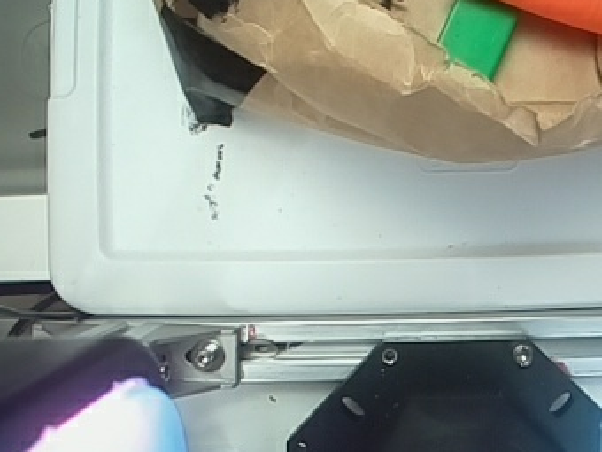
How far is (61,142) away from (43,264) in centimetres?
6.3

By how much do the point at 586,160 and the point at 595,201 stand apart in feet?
0.065

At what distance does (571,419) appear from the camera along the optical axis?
0.803ft

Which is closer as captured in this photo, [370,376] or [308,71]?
[308,71]

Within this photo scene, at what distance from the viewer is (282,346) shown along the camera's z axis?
290 millimetres

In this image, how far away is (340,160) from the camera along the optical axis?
0.282 metres

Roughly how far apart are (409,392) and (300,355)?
0.056 m

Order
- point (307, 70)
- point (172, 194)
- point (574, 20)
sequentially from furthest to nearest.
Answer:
point (172, 194) → point (574, 20) → point (307, 70)

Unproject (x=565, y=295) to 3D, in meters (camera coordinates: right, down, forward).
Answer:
(0.124, 0.034, 0.267)

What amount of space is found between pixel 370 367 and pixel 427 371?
2.6 cm

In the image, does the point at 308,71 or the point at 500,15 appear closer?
the point at 308,71

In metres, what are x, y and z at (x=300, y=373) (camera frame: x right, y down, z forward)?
(-0.001, 0.070, 0.288)

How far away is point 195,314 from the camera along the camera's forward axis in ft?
0.973

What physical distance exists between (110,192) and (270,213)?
8.1 centimetres

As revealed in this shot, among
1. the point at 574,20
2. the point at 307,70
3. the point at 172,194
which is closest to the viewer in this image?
the point at 307,70

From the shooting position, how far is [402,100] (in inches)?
6.27

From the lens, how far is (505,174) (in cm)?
26.9

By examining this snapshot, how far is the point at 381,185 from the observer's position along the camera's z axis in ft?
0.915

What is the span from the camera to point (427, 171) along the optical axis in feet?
0.902

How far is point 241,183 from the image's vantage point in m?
0.289

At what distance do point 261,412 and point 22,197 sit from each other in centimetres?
16.4

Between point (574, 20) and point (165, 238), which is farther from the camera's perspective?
point (165, 238)

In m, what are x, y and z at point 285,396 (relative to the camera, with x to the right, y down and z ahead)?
(-0.008, 0.082, 0.292)
